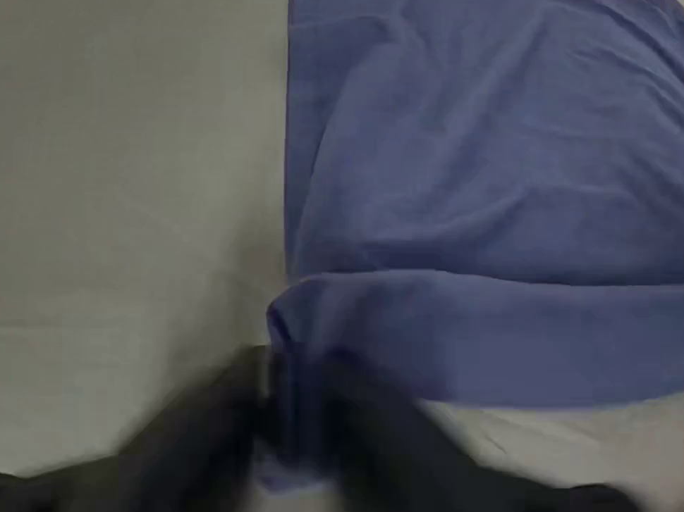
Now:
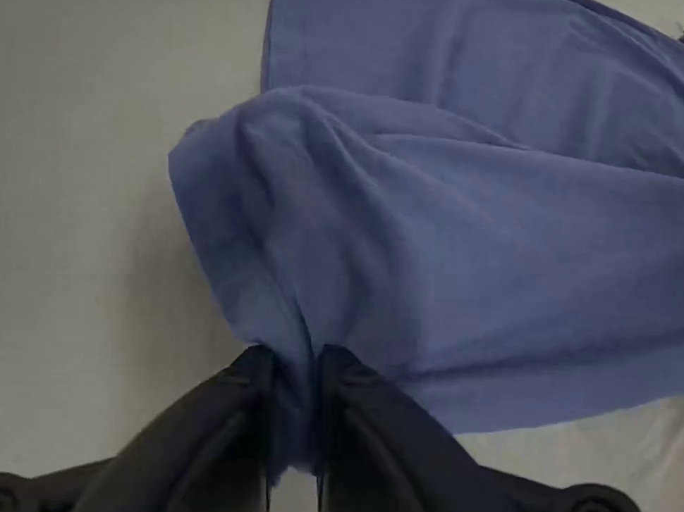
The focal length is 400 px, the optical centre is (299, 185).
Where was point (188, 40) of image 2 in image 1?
[241, 3]
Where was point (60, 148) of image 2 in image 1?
[154, 59]
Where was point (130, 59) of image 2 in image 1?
[201, 14]
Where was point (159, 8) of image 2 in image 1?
out of view
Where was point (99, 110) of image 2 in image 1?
[182, 39]
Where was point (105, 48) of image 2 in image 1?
[181, 9]
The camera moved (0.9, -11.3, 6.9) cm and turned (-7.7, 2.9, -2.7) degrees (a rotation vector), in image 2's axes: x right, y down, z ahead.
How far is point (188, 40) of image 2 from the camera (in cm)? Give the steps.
Same point in image 1: (241, 3)
Lens distortion: too large to triangulate
Depth ≈ 22.4 cm
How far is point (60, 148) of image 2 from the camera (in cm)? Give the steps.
Same point in image 1: (154, 59)
Lens distortion: too large to triangulate
Depth ≈ 18.3 cm
